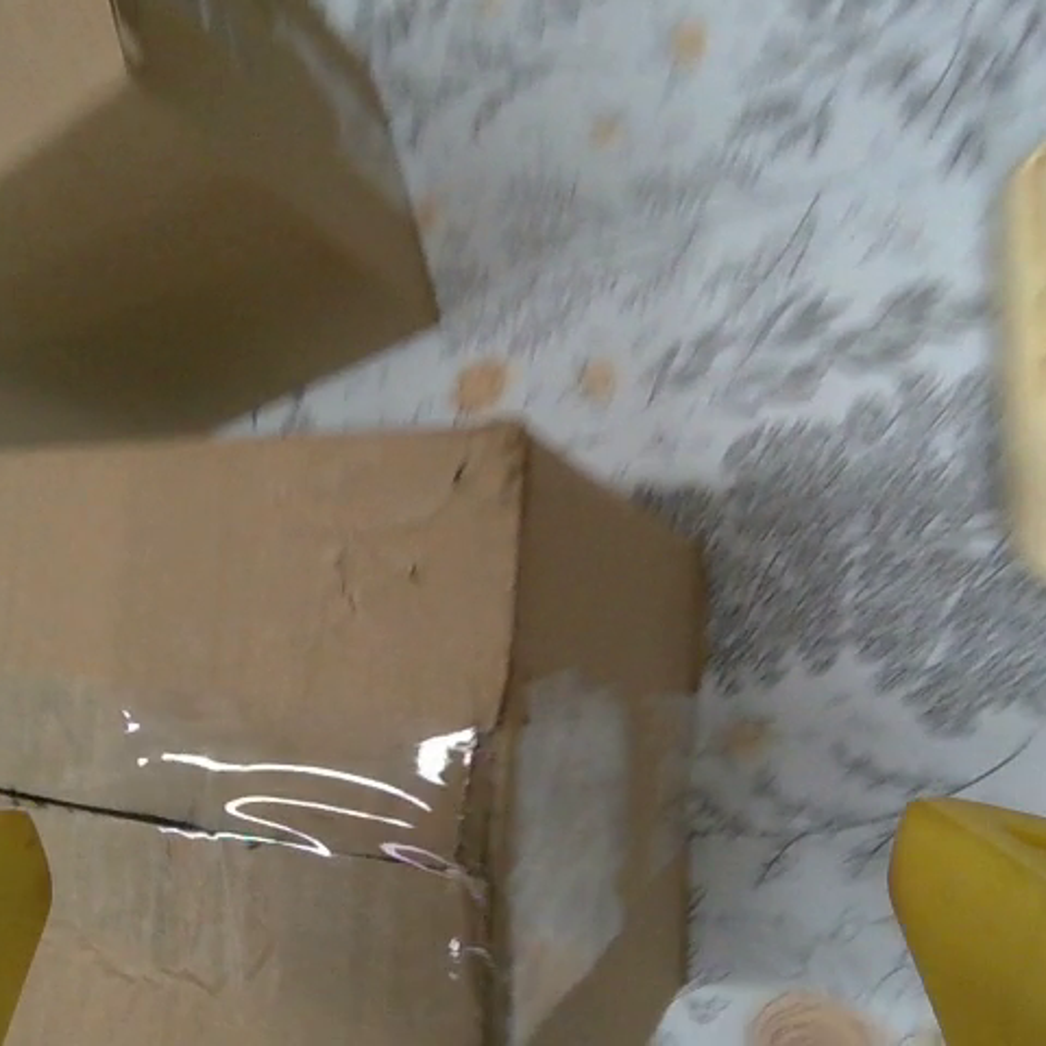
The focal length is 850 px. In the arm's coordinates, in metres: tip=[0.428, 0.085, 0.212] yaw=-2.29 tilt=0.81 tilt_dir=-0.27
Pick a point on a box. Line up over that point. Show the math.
Box: pixel (330, 709)
Spot straight below the gripper: (726, 785)
Offset right in the picture ≈ -0.035 m
Offset up in the picture ≈ 0.017 m
Picture right, in the arm's axes = (cos(yaw), sin(yaw)) = (cos(-2.29), sin(-2.29)) = (-0.659, -0.752)
Picture up, in the arm's axes = (-sin(yaw), cos(yaw)) = (0.752, -0.659)
Move = offset right * picture right + offset up * picture up = -0.035 * (-0.659, -0.752) + 0.017 * (0.752, -0.659) = (0.036, 0.015) m
Goal = tip + move = (0.428, 0.085) + (0.036, 0.015) = (0.464, 0.100) m
Length of the move = sqrt(0.036^2 + 0.015^2) = 0.039 m
Lined up already (within 0.02 m)? 0.039 >= 0.02, so no
